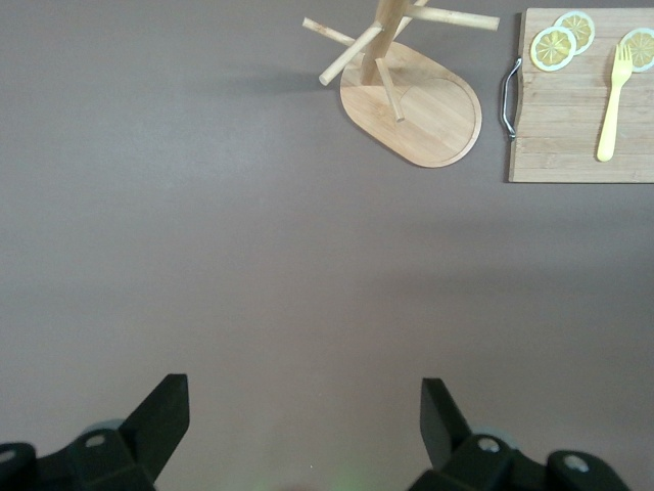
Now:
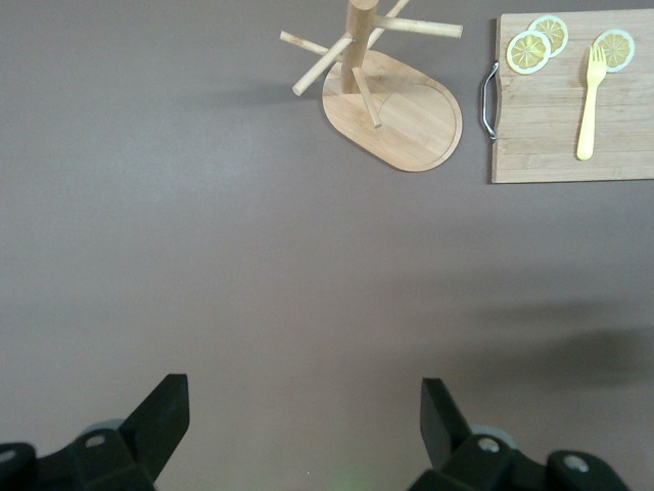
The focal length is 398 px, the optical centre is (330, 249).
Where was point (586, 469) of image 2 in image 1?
on the gripper
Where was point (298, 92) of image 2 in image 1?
[325, 82]
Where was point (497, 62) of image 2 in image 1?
[520, 58]
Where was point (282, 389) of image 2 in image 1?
[288, 382]
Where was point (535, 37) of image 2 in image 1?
[561, 33]
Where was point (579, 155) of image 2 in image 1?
[599, 157]
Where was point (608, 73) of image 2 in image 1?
[634, 72]
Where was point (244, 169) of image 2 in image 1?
[258, 159]
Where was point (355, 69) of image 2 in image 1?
[378, 59]
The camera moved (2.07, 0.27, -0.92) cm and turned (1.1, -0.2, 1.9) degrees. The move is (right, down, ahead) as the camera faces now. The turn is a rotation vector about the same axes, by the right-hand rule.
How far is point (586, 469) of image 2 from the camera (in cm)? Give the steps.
Match in image 1: it moves with the camera, so can't triangulate
Depth ~ 9.4 cm
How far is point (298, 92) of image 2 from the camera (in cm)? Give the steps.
Match in image 1: (325, 82)
Lens distortion: small
With the camera's turn undone = (325, 82) rotated by (-1.1, 0.2, -1.9) degrees = (321, 91)
Disparity in x = 321 - 298 = 23 px
Pixels from centre = 321 - 330 = -9 px
Depth = (focal length * move right - pixels from centre * move ahead) / disparity = (398 * 2.07 - (-9) * (-0.92)) / 23 = (823.86 - 8.28) / 23 = 815.58 / 23 = 35.5 cm
